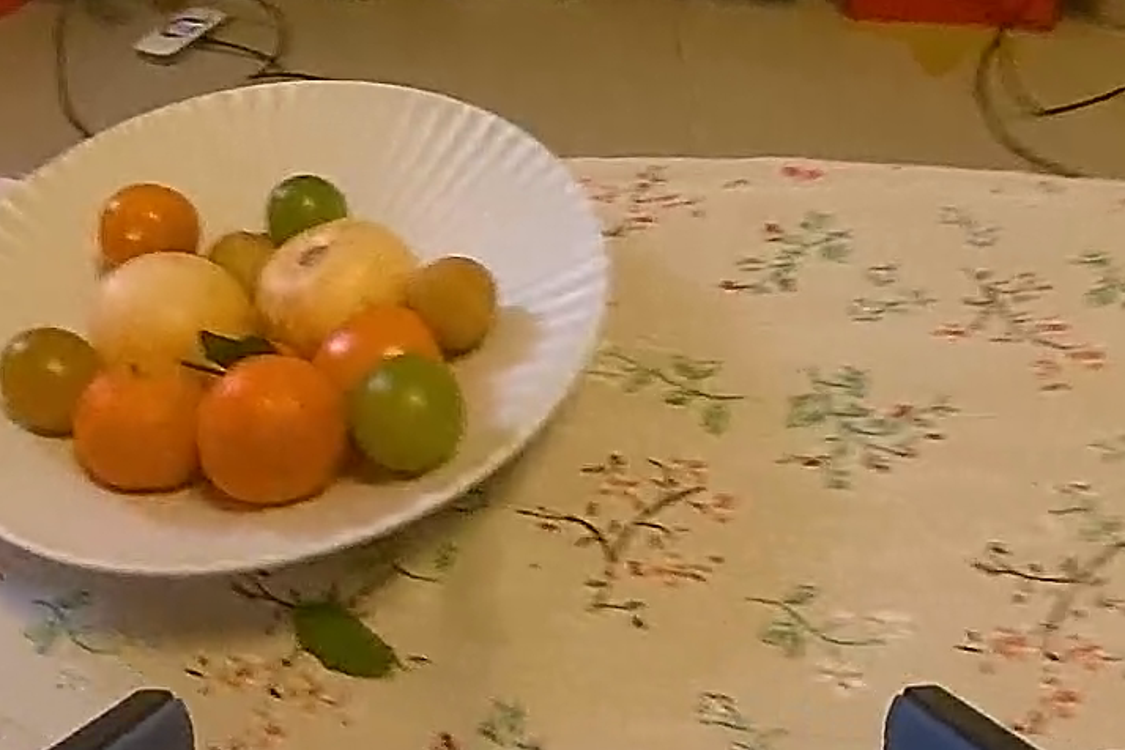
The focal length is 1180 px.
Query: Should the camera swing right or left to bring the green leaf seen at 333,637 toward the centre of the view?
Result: left
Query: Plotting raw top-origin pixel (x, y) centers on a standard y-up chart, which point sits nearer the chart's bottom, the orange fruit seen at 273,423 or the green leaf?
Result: the orange fruit
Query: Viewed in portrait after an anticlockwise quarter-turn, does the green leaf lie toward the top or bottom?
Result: bottom
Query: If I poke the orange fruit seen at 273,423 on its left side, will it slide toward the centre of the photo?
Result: yes
